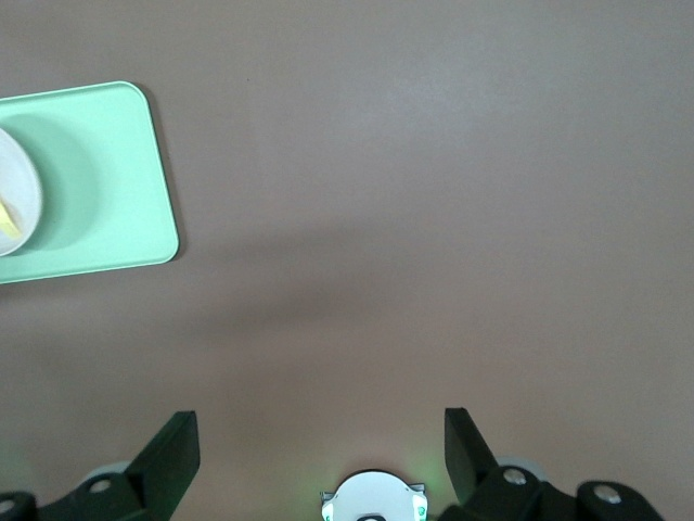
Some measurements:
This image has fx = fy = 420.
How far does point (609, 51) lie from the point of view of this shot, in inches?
22.1 inches.

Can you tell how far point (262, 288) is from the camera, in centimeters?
65.8 centimeters.

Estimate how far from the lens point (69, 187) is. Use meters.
0.626 meters.

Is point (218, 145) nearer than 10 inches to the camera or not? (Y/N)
N.

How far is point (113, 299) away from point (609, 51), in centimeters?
81.6 centimeters.

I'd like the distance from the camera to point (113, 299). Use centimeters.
67.2 centimeters.

